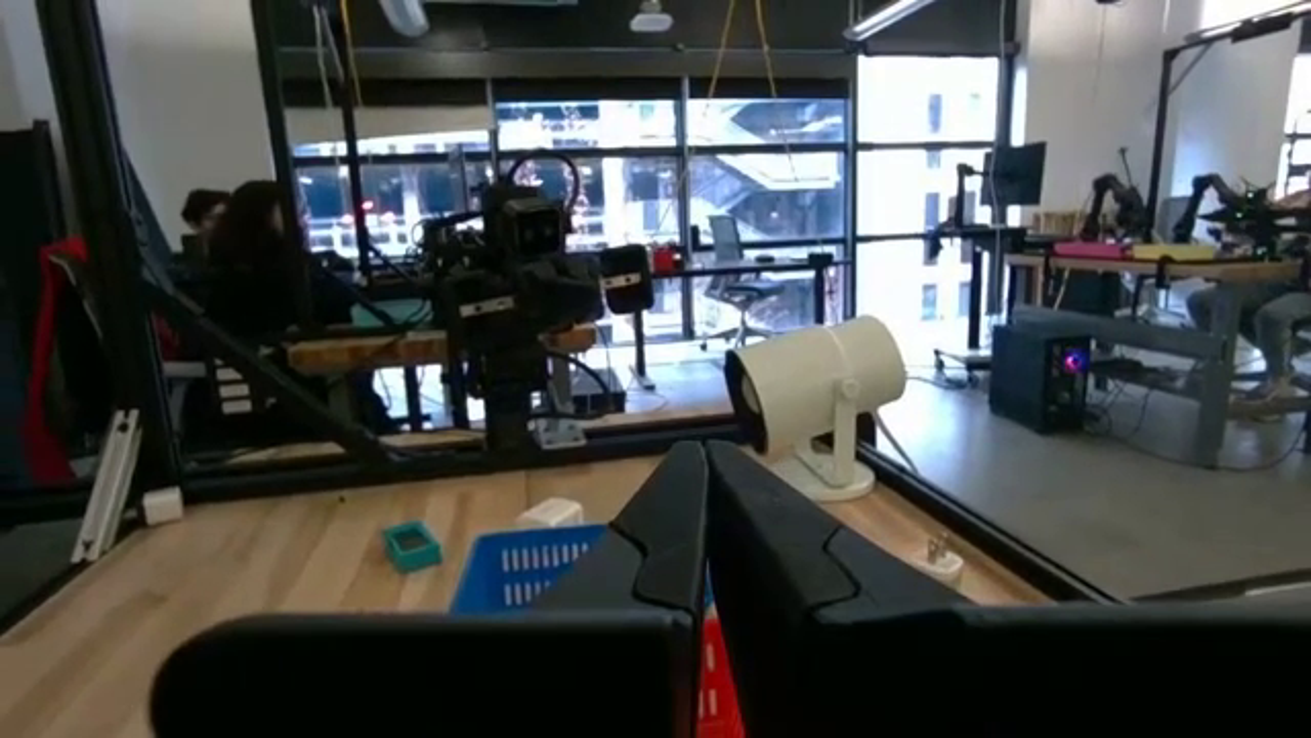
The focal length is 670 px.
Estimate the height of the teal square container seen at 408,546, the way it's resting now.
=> 15 mm
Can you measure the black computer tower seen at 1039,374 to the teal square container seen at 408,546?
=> 3186 mm
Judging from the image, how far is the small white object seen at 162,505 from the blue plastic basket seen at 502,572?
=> 415 mm
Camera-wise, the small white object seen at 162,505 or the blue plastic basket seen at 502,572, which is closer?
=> the blue plastic basket
